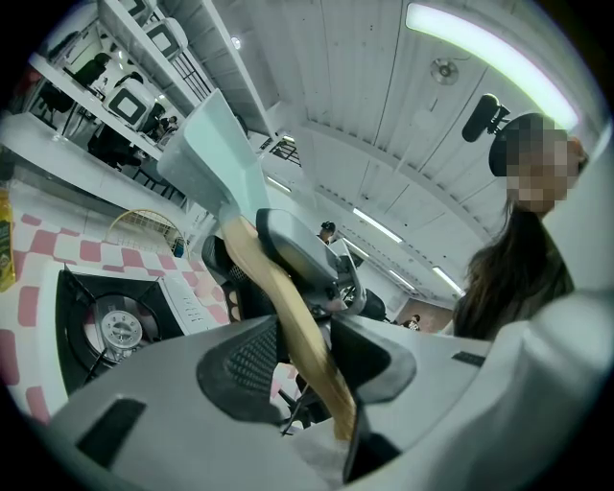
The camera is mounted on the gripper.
Q1. Length of the straight line joining pixel (358, 239) and the wooden handle located at (277, 289), in feet?
A1. about 17.1 ft

Q2. Find the real distance, not the image one, between pixel (400, 131) and pixel (389, 148). (in feet)
A2. about 1.0 ft

Q3. Now determine: pixel (358, 239) or the wooden handle located at (277, 289), which is farther from the camera?
A3. pixel (358, 239)

